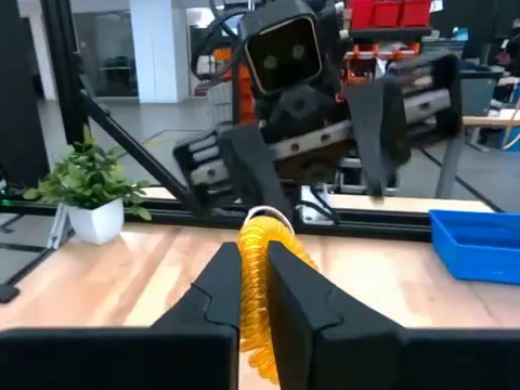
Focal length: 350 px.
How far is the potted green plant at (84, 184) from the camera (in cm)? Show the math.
Physical size: about 13.8 cm
Edges: (59, 161), (123, 220)
Size in the image = sqrt((123 - 59)^2 + (220 - 161)^2) = 87 px
Depth = focal length * physical size / size in the image = 350 * 13.8 / 87 = 55.5 cm
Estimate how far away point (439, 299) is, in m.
0.427
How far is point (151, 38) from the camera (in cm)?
486.5
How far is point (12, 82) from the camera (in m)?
2.518
